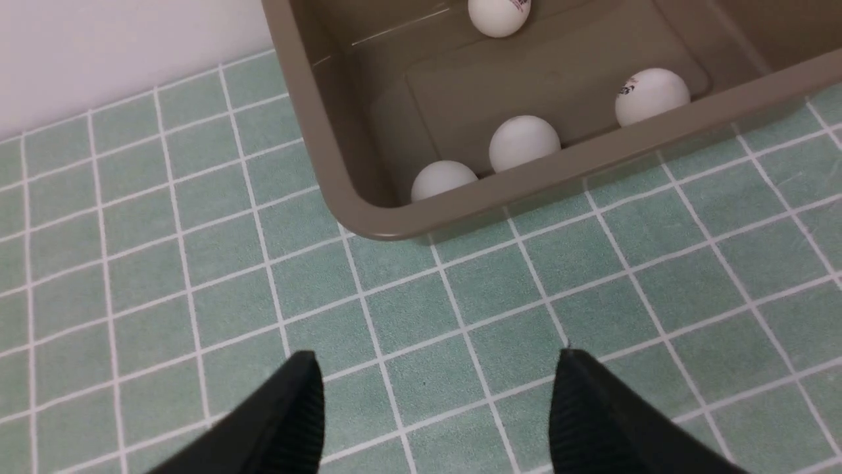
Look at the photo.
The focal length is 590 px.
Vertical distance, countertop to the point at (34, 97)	0.7 inches
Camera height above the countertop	12.2 inches
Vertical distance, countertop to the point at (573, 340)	0.0 inches
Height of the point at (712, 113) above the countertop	3.4 inches
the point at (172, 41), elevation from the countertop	1.0 inches
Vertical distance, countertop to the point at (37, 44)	2.0 inches
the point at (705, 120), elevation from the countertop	3.4 inches
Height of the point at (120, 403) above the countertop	0.0 inches
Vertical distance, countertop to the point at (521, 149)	1.5 inches
